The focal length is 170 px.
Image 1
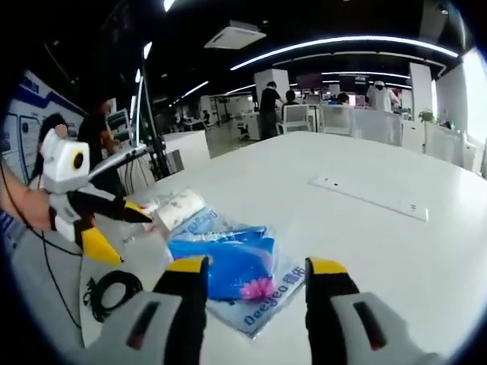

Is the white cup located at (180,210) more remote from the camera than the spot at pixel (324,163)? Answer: No
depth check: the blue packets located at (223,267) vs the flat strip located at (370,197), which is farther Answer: The flat strip
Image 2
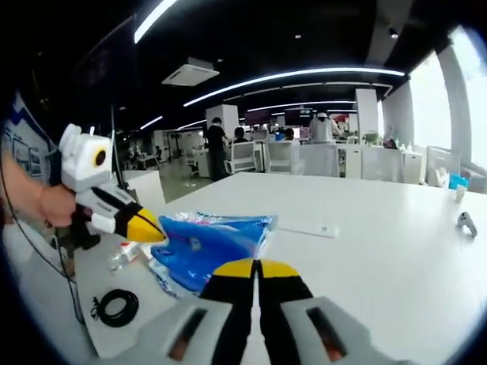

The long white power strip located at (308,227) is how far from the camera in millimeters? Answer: Approximately 447 millimetres
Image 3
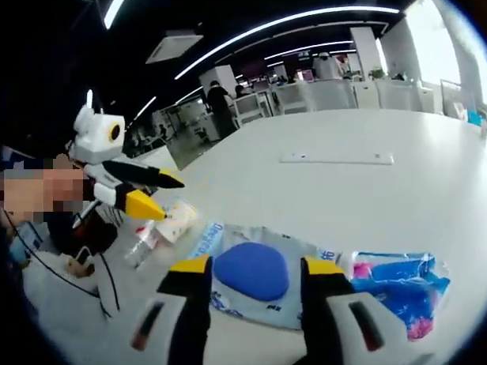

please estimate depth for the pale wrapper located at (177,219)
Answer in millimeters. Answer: Approximately 289 millimetres
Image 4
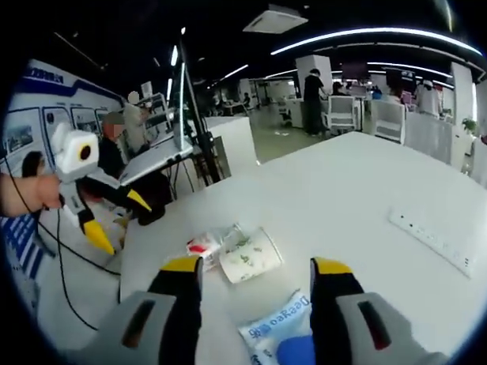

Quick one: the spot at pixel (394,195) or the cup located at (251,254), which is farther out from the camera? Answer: The spot at pixel (394,195)
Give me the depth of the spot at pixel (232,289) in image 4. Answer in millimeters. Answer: Approximately 223 millimetres
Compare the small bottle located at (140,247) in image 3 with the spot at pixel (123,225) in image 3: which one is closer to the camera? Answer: The small bottle located at (140,247) in image 3
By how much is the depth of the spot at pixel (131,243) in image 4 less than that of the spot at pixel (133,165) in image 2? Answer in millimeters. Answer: 4635 millimetres
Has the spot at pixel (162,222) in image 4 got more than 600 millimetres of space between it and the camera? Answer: No
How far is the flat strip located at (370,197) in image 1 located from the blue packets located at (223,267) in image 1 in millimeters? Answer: Approximately 312 millimetres
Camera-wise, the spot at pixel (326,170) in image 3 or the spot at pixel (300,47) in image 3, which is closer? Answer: The spot at pixel (326,170) in image 3
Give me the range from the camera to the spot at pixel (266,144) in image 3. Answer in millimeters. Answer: Approximately 593 millimetres
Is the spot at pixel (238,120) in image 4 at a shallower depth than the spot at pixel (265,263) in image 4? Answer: No
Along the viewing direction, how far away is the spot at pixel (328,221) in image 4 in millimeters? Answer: Approximately 301 millimetres
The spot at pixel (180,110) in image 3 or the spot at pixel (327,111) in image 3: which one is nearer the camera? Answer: The spot at pixel (327,111) in image 3
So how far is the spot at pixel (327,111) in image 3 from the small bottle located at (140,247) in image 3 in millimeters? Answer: Approximately 953 millimetres
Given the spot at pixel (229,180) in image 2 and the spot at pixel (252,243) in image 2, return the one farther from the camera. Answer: The spot at pixel (229,180) in image 2
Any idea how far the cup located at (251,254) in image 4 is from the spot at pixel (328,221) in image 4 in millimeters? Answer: Approximately 187 millimetres
